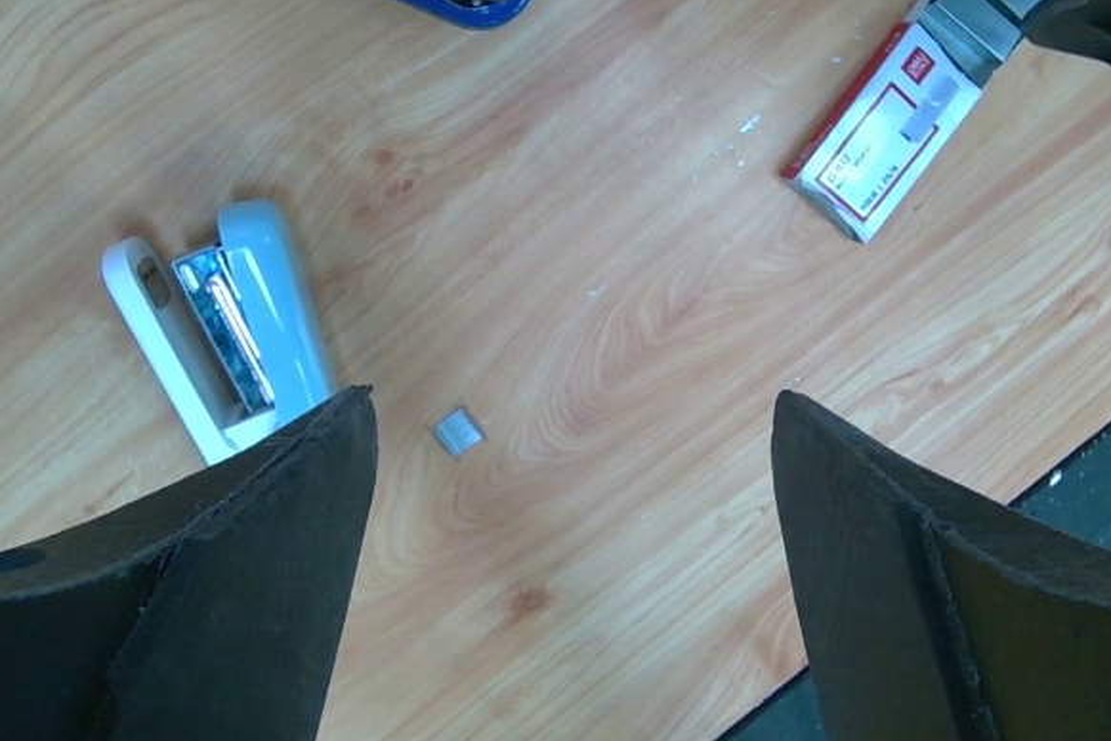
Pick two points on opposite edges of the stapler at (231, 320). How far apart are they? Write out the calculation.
True span: about 4.9 cm
Edges: (150, 361), (304, 284)
Apparent span = sqrt((304 - 150)^2 + (361 - 284)^2) = 172 px
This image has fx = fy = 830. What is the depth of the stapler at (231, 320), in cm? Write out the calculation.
Depth = focal length * true span / apparent span = 830 * 4.9 / 172 = 23.6 cm
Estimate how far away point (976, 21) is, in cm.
28.8
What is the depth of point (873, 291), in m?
0.318
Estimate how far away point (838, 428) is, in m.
0.119
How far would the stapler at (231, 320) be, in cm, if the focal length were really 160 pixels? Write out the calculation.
Depth = focal length * true span / apparent span = 160 * 4.9 / 172 = 4.6 cm
